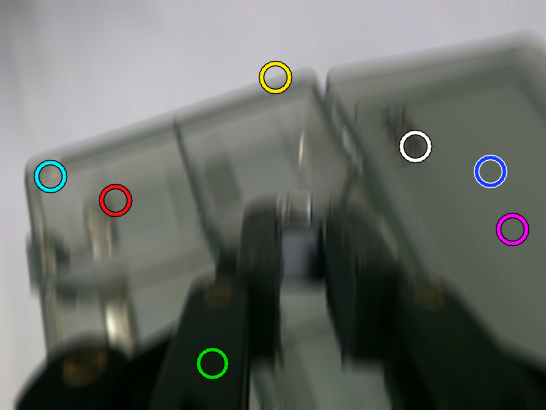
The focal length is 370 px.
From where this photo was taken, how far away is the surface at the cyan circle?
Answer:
6.1 in
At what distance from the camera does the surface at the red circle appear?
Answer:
7.4 in
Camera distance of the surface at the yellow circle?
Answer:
8.6 in
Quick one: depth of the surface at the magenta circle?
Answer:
7.0 in
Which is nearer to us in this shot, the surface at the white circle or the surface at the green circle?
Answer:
the surface at the green circle
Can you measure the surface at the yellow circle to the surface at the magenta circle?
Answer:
5.8 in
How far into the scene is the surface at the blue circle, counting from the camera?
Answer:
7.4 in
